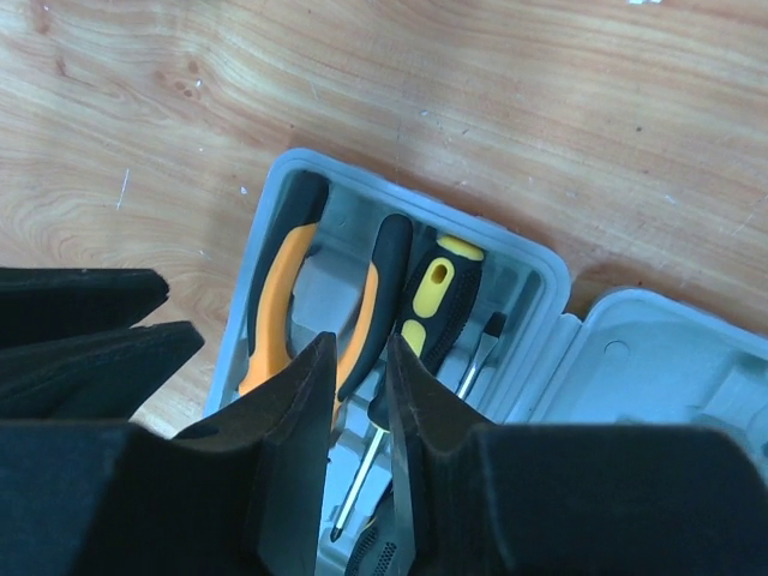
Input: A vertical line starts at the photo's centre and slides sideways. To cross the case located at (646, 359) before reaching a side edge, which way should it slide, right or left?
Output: Right
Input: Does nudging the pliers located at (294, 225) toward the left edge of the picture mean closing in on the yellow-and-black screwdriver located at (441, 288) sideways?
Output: No
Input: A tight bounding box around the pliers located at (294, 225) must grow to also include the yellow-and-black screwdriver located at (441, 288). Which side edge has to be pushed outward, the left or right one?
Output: Right
